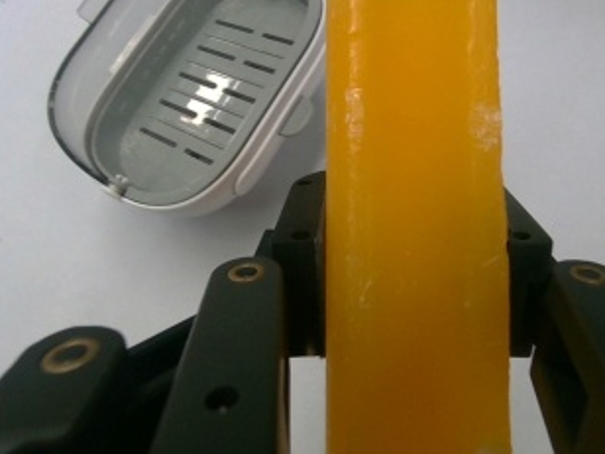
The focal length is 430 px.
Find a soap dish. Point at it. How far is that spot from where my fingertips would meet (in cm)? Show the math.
Where the fingertips would meet: at (384, 199), depth: about 10.8 cm
Soap dish: at (189, 95), depth: about 20.1 cm
Forward = object depth - fingertip depth = 20.1 - 10.8 = 9.3 cm
Right of the fingertips: about -8.8 cm
Down from the fingertips: about -5.4 cm
Distance = sqrt(forward^2 + right^2 + down^2) = sqrt(9.3^2 + (-8.8)^2 + (-5.4)^2) = 13.9 cm
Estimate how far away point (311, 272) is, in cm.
8.2
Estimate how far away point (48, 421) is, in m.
0.049
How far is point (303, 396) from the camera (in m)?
0.199
